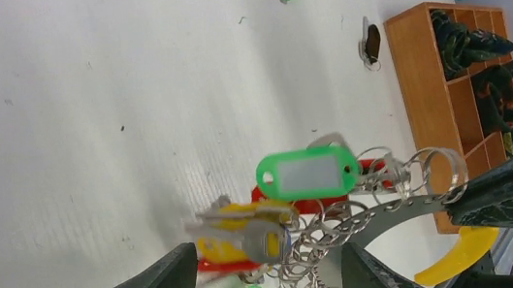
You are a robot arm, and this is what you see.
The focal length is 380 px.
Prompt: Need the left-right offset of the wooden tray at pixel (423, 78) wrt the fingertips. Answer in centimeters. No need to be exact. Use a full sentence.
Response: Compared with the fingertips, the wooden tray at pixel (423, 78) sits off to the side by 17 cm to the right.

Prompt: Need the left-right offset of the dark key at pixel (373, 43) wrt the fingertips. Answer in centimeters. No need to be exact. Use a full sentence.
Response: Compared with the fingertips, the dark key at pixel (373, 43) sits off to the side by 11 cm to the right.

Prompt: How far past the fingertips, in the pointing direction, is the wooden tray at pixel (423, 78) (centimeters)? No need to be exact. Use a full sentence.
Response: Counting only the direction the gripper points, the wooden tray at pixel (423, 78) is ahead of the jaw tips by 29 cm.

